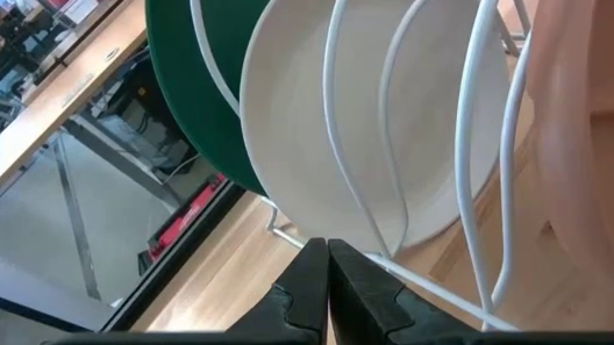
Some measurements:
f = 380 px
Input: How far are point (180, 287) and point (98, 187) from each other?
A) 273 cm
B) 538 cm
Output: A) 273 cm
Input: How far are point (187, 49) and point (441, 143) from each other?
A) 18 cm
B) 39 cm
Output: A) 18 cm
Input: How far are point (84, 230) and point (44, 246) from each other?
A) 84 cm
B) 46 cm
Output: B) 46 cm
Input: Hey, which is nearer the camera, point (180, 287) or point (441, 143)?
A) point (180, 287)
B) point (441, 143)
Output: B) point (441, 143)
Input: What distance is point (84, 230) from the camera at?
A) 246 cm
B) 115 cm
Output: A) 246 cm
Input: State how much farther from the camera point (98, 187) is than point (187, 49).
A) 360 cm
B) 250 cm
Output: B) 250 cm
Input: What's the z-distance of point (283, 47) from the camera?
A) 22 cm
B) 12 cm
Output: A) 22 cm
Input: What's the distance from my viewpoint to point (44, 246)?
A) 263 cm
B) 126 cm
Output: A) 263 cm
